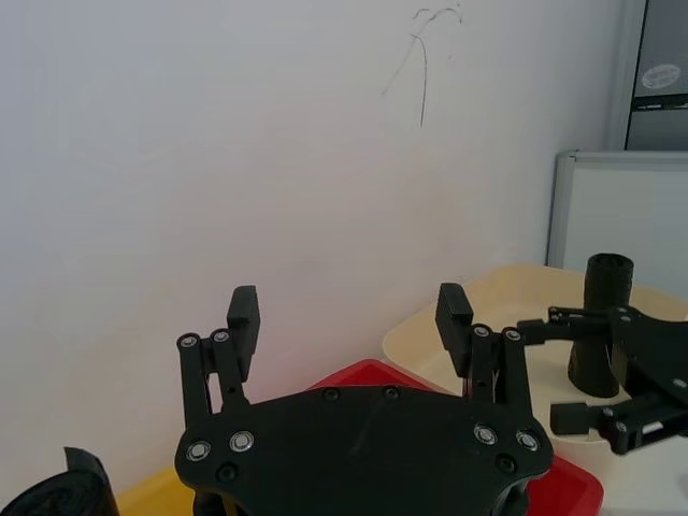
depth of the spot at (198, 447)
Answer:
The spot at (198, 447) sits about 11.7 centimetres away.
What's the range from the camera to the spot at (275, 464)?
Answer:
11.0 centimetres, roughly.
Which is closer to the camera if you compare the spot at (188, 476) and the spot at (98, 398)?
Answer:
The spot at (188, 476) is closer.
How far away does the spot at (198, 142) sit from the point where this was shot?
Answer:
Around 36.8 centimetres.
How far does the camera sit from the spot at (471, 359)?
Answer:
Approximately 15.2 centimetres.
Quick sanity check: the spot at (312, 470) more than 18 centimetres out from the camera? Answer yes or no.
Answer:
no
